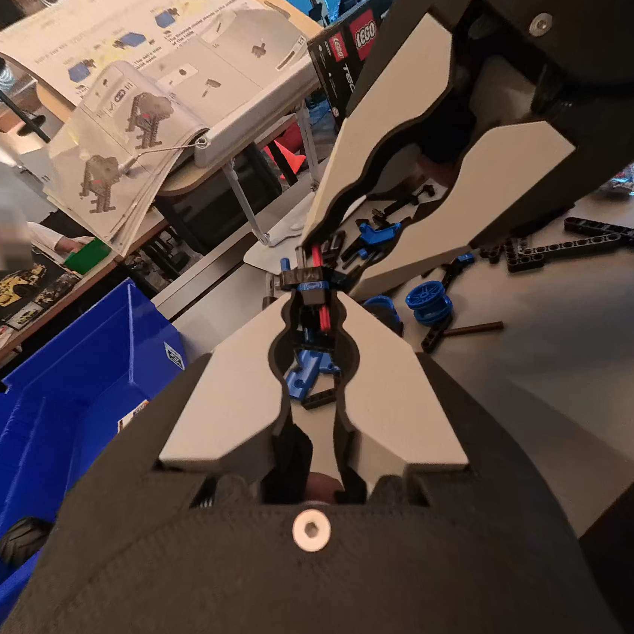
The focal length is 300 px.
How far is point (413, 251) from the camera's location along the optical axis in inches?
4.93

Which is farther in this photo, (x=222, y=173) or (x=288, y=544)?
(x=222, y=173)

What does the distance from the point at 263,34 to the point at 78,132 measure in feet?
0.831

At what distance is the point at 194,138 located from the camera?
0.334 metres

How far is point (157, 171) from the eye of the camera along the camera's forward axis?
1.073 feet

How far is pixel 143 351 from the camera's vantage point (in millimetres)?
269

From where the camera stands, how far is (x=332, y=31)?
0.980 ft

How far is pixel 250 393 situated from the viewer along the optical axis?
0.079m

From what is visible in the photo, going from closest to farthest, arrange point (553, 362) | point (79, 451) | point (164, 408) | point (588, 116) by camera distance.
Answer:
point (164, 408) → point (588, 116) → point (553, 362) → point (79, 451)

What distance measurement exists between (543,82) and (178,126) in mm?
343

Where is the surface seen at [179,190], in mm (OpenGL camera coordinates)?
(-153, 140, -337)

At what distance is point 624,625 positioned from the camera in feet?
0.331

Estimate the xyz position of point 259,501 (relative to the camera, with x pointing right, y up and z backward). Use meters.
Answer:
(-0.031, -0.101, -0.162)

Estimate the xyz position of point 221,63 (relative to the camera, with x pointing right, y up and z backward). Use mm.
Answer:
(-117, 311, -377)

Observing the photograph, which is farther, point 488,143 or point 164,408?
point 488,143

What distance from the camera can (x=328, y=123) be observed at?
397.2 cm

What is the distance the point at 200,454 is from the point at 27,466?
0.414m

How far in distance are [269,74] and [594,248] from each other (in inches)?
15.53

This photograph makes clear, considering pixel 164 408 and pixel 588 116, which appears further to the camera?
pixel 588 116

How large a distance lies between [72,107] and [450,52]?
43.3cm

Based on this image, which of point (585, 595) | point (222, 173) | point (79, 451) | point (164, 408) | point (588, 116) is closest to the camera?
point (585, 595)

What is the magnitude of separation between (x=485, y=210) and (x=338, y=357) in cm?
7.6

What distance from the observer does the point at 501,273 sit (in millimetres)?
247
